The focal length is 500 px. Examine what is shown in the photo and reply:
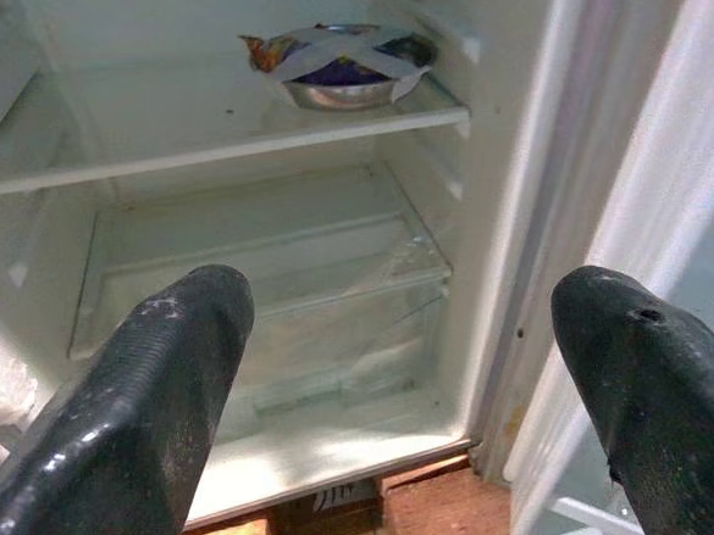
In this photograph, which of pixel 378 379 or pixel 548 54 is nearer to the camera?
pixel 548 54

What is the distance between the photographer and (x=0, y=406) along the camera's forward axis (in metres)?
0.36

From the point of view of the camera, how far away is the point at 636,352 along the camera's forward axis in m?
0.07

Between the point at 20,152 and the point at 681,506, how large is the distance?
1.654 feet

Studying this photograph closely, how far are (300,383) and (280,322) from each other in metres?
0.12

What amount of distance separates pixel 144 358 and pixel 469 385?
523mm

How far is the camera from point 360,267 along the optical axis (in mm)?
547

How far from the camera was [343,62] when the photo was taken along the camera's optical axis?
404 millimetres

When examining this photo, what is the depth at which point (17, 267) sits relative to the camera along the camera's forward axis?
395mm

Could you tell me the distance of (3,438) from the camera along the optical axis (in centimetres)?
37.7

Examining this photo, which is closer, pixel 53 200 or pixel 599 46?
pixel 599 46

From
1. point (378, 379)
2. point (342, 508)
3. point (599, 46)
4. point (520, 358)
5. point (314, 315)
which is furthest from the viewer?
point (342, 508)

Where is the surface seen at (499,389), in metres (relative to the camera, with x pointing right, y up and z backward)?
(0.143, -0.122, -0.491)

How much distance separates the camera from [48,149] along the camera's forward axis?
18.87 inches

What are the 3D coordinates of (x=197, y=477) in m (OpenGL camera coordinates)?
(-0.025, -0.033, -0.079)

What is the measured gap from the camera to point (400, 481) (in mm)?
630

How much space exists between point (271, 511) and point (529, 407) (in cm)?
36.5

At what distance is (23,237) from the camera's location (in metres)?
0.41

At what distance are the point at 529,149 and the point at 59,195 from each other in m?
0.44

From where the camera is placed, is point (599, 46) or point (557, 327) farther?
point (599, 46)

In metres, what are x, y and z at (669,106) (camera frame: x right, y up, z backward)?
(0.147, 0.076, -0.226)

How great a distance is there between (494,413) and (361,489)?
0.38m

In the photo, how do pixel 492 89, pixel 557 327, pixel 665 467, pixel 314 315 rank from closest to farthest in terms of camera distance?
pixel 665 467
pixel 557 327
pixel 492 89
pixel 314 315
